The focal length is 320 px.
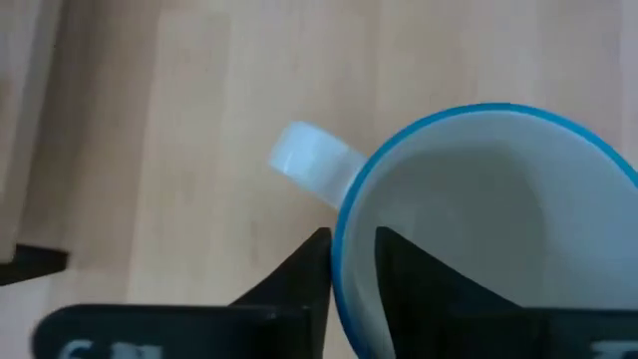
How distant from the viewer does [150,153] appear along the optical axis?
204 millimetres

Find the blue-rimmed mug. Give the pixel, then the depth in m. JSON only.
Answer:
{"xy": [478, 229], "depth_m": 0.137}

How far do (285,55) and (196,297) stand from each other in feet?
0.53

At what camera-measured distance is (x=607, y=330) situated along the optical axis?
3.4 centimetres

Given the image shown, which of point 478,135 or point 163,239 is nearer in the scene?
point 478,135

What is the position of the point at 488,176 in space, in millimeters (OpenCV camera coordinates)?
(63, -3, 121)

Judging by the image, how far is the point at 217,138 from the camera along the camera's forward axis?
20.3 centimetres

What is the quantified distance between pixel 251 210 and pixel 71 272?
121mm

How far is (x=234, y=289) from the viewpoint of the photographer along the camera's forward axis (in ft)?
0.64

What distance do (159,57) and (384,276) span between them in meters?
0.20

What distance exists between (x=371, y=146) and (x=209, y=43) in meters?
0.12

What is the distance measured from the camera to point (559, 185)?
4.03 inches

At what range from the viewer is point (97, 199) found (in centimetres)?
20.3

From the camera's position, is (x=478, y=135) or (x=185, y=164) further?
(x=185, y=164)

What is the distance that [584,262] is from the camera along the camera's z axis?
10.0 cm

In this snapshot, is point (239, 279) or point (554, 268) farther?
point (239, 279)

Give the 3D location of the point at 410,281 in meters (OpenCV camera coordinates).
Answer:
(0.020, 0.022, 0.071)

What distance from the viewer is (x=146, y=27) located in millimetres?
212
